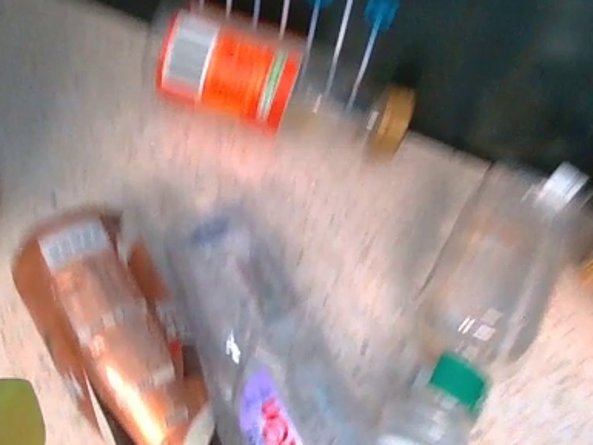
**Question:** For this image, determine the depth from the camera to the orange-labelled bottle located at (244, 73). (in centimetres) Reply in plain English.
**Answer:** The orange-labelled bottle located at (244, 73) appears at a camera distance of 33.6 centimetres.

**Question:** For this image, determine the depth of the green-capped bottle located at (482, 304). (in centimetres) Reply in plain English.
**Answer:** The green-capped bottle located at (482, 304) appears at a camera distance of 28.8 centimetres.

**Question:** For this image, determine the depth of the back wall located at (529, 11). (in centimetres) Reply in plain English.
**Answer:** The back wall located at (529, 11) appears at a camera distance of 29.5 centimetres.

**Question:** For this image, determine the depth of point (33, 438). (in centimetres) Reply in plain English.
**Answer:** Point (33, 438) appears at a camera distance of 9.6 centimetres.

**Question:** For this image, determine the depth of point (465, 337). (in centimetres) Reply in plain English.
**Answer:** Point (465, 337) appears at a camera distance of 28.2 centimetres.

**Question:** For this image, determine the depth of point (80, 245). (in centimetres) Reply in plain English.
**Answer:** Point (80, 245) appears at a camera distance of 26.6 centimetres.

